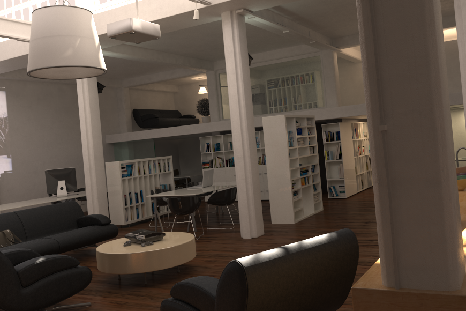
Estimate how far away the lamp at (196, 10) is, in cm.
947.3
